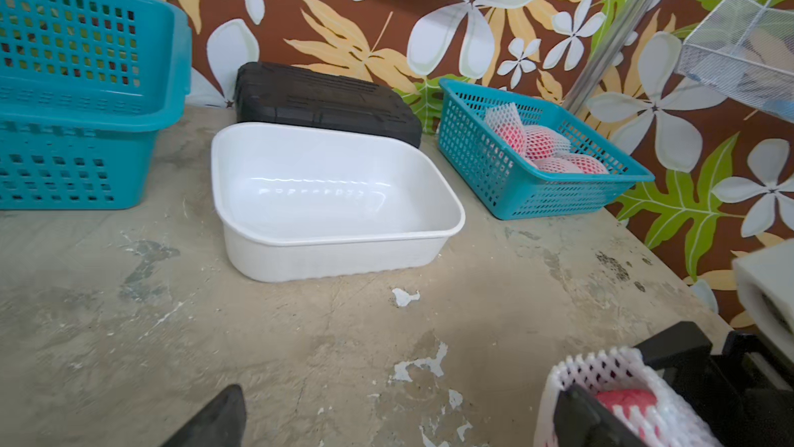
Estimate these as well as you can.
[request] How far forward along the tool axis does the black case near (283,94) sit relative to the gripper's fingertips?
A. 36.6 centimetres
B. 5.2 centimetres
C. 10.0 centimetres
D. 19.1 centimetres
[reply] A. 36.6 centimetres
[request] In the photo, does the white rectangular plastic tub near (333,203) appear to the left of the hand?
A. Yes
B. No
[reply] A. Yes
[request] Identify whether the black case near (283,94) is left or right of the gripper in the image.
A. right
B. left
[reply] B. left
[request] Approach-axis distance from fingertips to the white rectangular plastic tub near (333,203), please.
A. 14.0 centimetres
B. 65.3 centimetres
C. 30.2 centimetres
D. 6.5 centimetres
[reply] C. 30.2 centimetres
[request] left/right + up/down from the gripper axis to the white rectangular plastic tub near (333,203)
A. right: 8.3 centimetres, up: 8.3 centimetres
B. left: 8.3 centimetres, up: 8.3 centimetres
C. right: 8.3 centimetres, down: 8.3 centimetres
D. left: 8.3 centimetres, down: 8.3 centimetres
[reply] D. left: 8.3 centimetres, down: 8.3 centimetres
